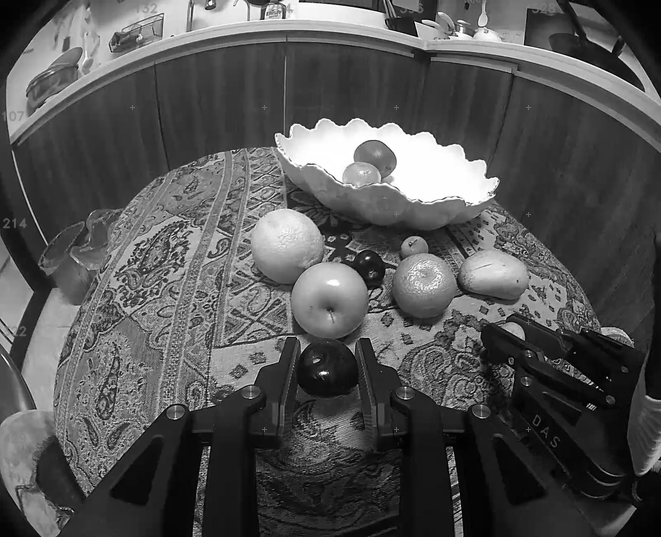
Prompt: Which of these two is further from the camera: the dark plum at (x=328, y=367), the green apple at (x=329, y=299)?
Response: green apple

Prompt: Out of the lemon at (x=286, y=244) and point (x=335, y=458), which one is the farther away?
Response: lemon at (x=286, y=244)

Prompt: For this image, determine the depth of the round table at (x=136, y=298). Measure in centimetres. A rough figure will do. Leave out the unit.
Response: 17

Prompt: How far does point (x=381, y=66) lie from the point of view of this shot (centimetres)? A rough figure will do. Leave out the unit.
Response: 56

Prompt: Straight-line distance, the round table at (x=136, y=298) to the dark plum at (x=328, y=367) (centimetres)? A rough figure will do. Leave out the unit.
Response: 18

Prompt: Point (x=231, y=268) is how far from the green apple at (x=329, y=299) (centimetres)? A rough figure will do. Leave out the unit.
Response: 10

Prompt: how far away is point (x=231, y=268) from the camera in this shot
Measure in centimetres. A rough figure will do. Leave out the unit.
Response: 20

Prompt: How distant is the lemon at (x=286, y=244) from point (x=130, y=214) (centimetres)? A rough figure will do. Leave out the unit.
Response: 26

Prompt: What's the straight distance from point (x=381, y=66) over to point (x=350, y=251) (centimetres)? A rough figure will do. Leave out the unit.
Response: 73

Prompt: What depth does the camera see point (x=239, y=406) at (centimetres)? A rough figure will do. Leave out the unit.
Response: 7

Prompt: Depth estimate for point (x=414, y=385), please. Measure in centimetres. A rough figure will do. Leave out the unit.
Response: 14

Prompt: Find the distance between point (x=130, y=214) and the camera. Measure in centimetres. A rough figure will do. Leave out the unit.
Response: 26

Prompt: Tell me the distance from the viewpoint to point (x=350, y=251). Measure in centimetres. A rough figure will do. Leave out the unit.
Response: 23

